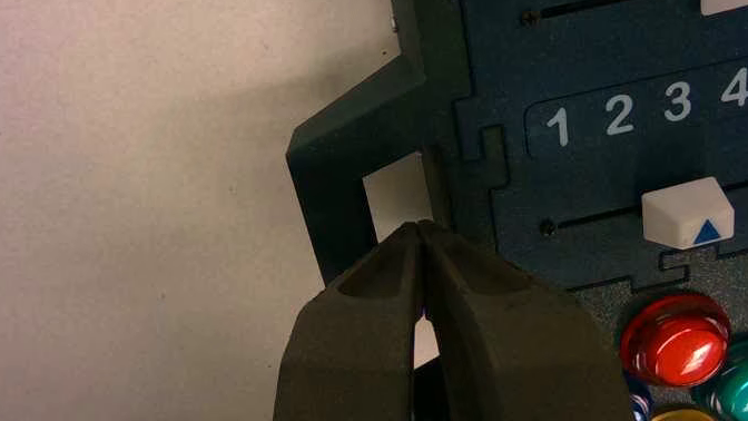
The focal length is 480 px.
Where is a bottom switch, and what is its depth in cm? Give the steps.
Location: (688, 212)
Endpoints: (680, 185), (694, 247)
Size in pixels = √((694 − 680)² + (247 − 185)²) = 64 px
Physical size ≈ 1.5 cm
Distance from the camera = focal length × physical size / size in pixels = 480 × 1.5 / 64 = 11.2 cm
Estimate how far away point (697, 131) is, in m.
0.116
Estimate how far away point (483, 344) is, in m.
0.077
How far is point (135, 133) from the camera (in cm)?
19.6
